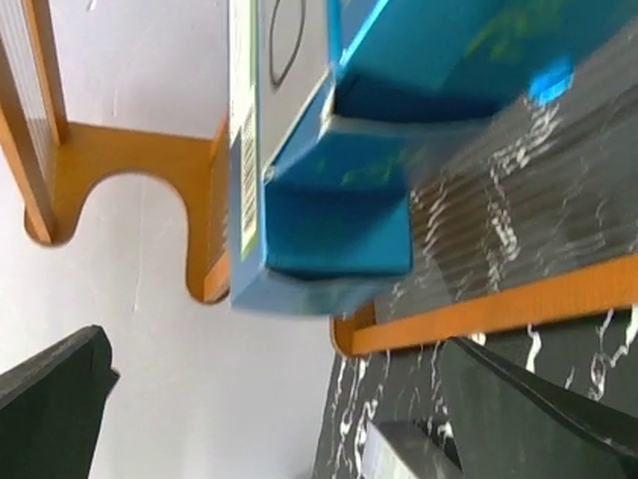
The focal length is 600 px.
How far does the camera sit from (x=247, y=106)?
0.169 metres

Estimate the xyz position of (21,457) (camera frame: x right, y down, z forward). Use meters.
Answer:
(-0.051, 0.037, 0.096)

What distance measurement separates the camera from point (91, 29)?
0.550 meters

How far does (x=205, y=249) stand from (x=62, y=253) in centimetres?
18.7

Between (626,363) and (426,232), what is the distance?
208mm

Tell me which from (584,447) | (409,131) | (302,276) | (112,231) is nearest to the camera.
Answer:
(584,447)

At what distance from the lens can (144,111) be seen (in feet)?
1.914

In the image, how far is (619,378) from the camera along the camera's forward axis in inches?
11.25

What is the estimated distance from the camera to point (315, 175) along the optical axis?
134 mm

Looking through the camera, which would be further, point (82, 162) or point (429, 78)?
point (82, 162)

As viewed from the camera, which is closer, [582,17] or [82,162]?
[582,17]

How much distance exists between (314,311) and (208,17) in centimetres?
48.0

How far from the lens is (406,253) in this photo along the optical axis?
0.499 ft

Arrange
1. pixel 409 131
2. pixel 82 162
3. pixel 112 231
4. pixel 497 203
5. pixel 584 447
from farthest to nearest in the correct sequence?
pixel 112 231
pixel 82 162
pixel 497 203
pixel 409 131
pixel 584 447

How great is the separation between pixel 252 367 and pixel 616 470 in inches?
25.40

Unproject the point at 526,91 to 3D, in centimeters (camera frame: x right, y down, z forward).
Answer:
(3.4, -2.4, 10.3)

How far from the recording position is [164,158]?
0.519 meters

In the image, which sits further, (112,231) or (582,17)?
(112,231)

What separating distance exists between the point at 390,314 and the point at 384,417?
90 millimetres

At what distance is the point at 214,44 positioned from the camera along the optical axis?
1.925 ft

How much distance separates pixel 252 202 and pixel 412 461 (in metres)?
0.302

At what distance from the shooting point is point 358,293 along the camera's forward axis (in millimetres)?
161

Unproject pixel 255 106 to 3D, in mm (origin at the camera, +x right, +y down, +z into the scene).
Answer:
(-17, -35, 160)
